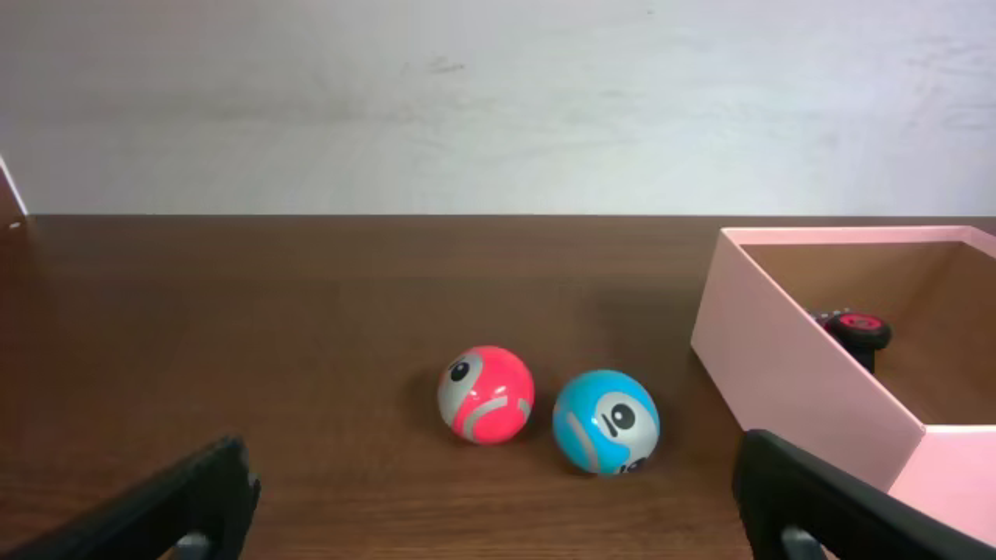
For a two-finger grasp, how wide is the blue ball in inches? No need to be exact. around 2 inches
Range to the blue ball in inches? No need to be exact. around 11 inches
